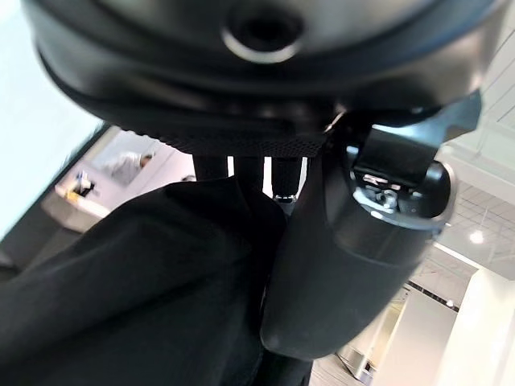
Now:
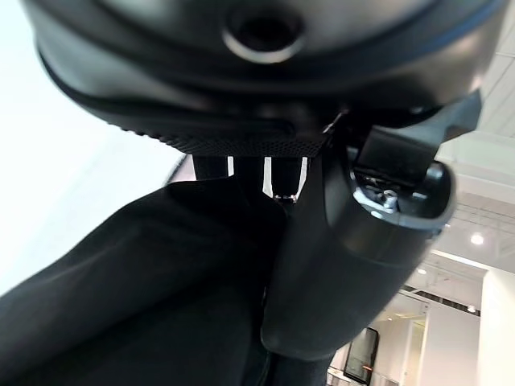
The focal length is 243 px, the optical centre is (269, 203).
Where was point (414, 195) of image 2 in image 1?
on the gripper
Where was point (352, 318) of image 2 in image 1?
on the gripper
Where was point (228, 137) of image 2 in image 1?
on the gripper
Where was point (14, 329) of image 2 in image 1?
moved
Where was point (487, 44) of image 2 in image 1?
on the gripper
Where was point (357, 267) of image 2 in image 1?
on the gripper
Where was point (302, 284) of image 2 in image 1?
on the gripper
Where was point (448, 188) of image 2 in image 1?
on the gripper
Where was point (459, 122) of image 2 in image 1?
on the gripper
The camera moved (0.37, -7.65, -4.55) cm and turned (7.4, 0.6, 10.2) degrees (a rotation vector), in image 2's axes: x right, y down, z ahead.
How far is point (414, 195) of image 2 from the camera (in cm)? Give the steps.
Same point in image 1: it moves with the camera, so can't triangulate
Depth by eye ≈ 6.5 cm
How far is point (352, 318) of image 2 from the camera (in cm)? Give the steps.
Same point in image 1: it moves with the camera, so can't triangulate
Depth by eye ≈ 8.1 cm
